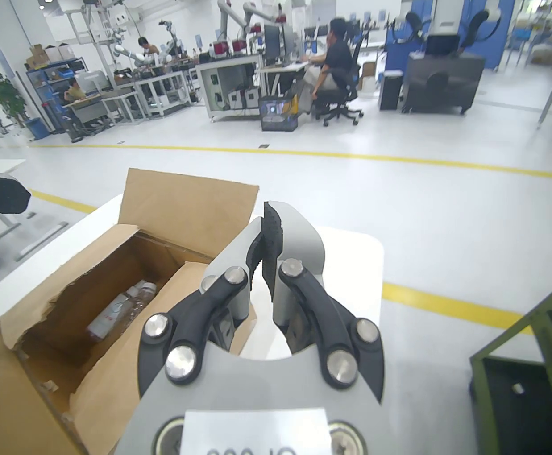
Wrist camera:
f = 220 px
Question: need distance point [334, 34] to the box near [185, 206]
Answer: 10.4 feet

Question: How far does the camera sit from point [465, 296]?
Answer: 3.3 feet

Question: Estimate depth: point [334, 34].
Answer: 7.8 feet

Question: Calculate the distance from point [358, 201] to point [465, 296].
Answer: 2.8 feet

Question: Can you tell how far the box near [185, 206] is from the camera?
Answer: 1.1 feet

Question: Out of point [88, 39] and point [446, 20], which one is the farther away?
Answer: Point [88, 39]

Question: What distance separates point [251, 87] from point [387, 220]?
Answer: 9.9 feet

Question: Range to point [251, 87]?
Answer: 10.6 feet

